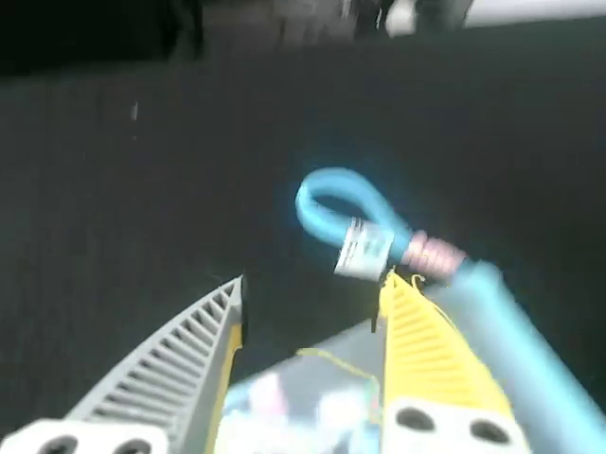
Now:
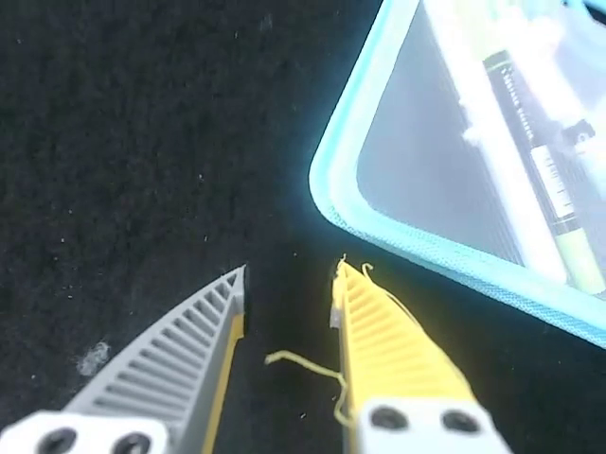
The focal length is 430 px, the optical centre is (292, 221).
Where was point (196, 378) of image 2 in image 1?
on the gripper
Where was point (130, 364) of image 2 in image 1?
on the gripper
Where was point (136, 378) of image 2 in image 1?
on the gripper
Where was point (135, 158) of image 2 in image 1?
hidden
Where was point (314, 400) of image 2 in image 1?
out of view
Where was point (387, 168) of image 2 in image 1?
[321, 366]
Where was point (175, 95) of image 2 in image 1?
hidden
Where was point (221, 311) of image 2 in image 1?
on the gripper
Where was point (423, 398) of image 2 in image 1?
on the gripper
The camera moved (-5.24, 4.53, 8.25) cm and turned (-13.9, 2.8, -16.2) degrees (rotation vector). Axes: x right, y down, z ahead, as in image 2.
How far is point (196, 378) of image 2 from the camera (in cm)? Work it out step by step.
In image 1: it moves with the camera, so can't triangulate
Depth ≈ 8.6 cm
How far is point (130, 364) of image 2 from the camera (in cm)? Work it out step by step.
In image 1: it moves with the camera, so can't triangulate
Depth ≈ 8.9 cm
